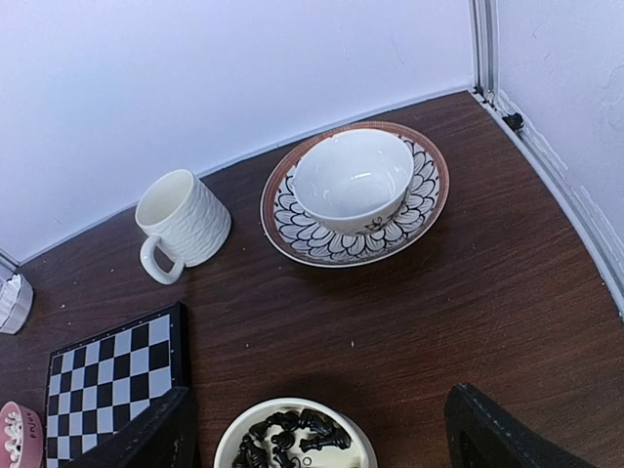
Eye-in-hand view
What's the depth of the cream bowl at pixel (233,441) in this frame?
[1] 12 centimeters [2] 24 centimeters
-> [2] 24 centimeters
Which sits in front relative to the camera, point (488,298) or the patterned plate at pixel (424,200)?
[1] point (488,298) [2] the patterned plate at pixel (424,200)
-> [1] point (488,298)
So how far is the white bowl at pixel (353,181) from the cream bowl at pixel (233,441)?
[1] 28 centimeters [2] 48 centimeters
-> [1] 28 centimeters
Can you tell me which is farther away, point (146,178) or the ribbed white mug at pixel (183,223)?
[1] the ribbed white mug at pixel (183,223) [2] point (146,178)
-> [2] point (146,178)
Along the viewing direction, how far away is the white bowl at pixel (353,181)?
[1] 18 centimeters [2] 35 centimeters
-> [2] 35 centimeters
Pick the nearer of point (535,119) and point (539,186).
[1] point (539,186) [2] point (535,119)
-> [1] point (539,186)
Which object, point (543,337) or point (142,102), has more distance to the camera?
[1] point (543,337) [2] point (142,102)
-> [2] point (142,102)
camera to point (386,153) distance pls
[1] 69 centimeters [2] 33 centimeters
-> [2] 33 centimeters
